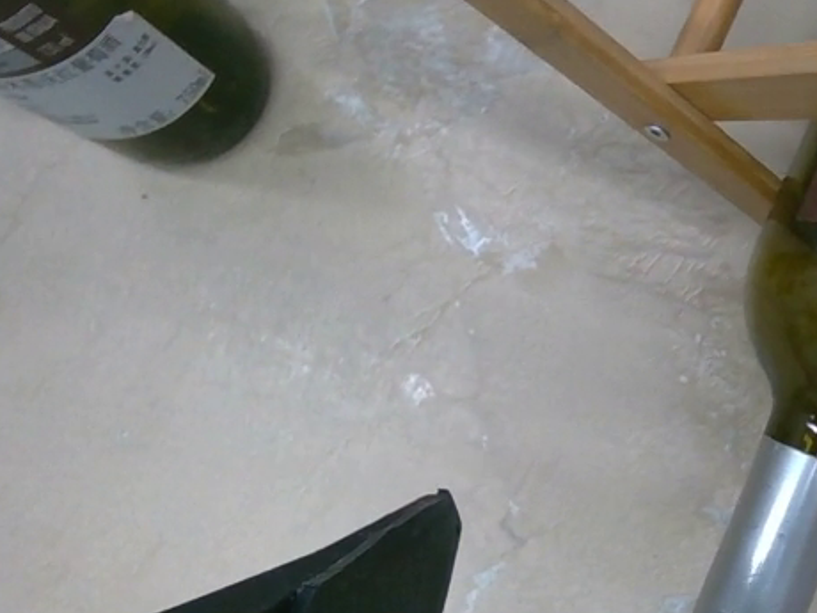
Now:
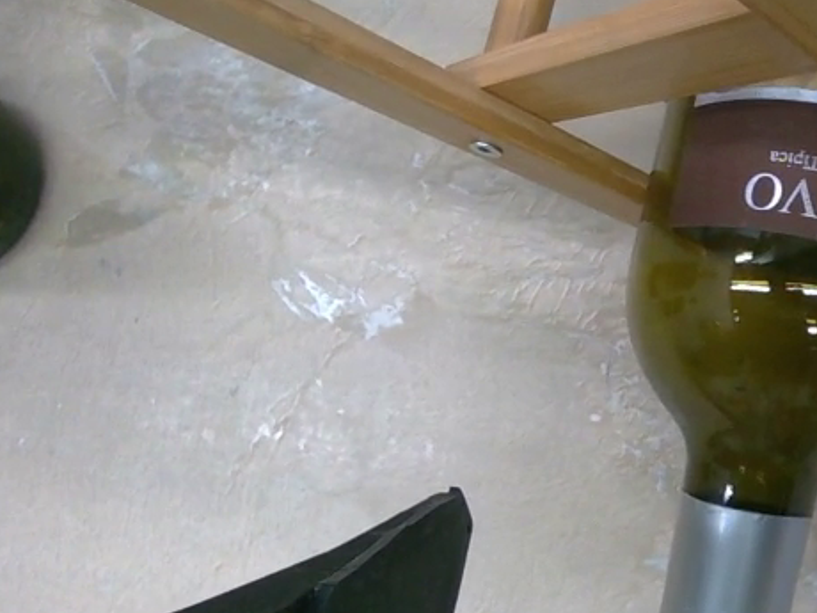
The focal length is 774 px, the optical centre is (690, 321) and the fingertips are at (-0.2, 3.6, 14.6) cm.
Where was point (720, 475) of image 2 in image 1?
[802, 420]
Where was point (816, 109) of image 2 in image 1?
out of view
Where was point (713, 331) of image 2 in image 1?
[815, 311]
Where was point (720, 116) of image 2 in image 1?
out of view
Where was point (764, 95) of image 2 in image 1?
out of view
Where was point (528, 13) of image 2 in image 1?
[712, 30]
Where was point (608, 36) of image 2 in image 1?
[784, 62]
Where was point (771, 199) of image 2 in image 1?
out of view
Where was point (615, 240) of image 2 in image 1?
[728, 231]
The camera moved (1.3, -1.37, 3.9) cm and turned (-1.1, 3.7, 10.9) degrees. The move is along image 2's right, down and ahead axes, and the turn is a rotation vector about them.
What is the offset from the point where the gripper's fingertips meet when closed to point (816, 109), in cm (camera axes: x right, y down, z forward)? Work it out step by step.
In image 1: out of view, so can't triangulate
Depth ≈ 14.9 cm
Right of the camera = (x − centre x) × depth ÷ focal length = (816 − 690) × 14.9 ÷ 774 = 2.4 cm
Down from the camera = (y − centre y) × depth ÷ focal length = (109 − 321) × 14.9 ÷ 774 = -4.1 cm
Offset = (right, down, depth) − fingertips = (2.4, -4.1, 14.9) − (-0.2, 3.6, 14.6) = (2.6, -7.7, 0.3) cm
Between the fingers? no
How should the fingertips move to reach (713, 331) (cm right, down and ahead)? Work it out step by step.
In image 1: (815, 311)
Lens distortion: small
Corrected for the turn = (815, 311) rotated by (1.1, -3.7, -10.9) degrees = (759, 278)
Disparity in y = 278 − 331 = -53 px
Pixels from centre = 278 − 321 = -43 px
Depth = (focal length × move down − pixels from centre × move ahead) ÷ disparity = (774 × (-1.37) − (-43) × 3.9) ÷ (-53) = (-1060.38 − (-167.7)) ÷ (-53) = -892.68 ÷ (-53) = 16.8 cm
Right of the camera = (x − centre x) × depth ÷ focal length = (713 − 690) × 16.8 ÷ 774 = 0.5 cm
Down from the camera = (y − centre y) × depth ÷ focal length = (331 − 321) × 16.8 ÷ 774 = 0.2 cm
Offset = (right, down, depth) − fingertips = (0.5, 0.2, 16.8) − (-0.2, 3.6, 14.6) = (0.7, -3.4, 2.2) cm
Between the fingers? no
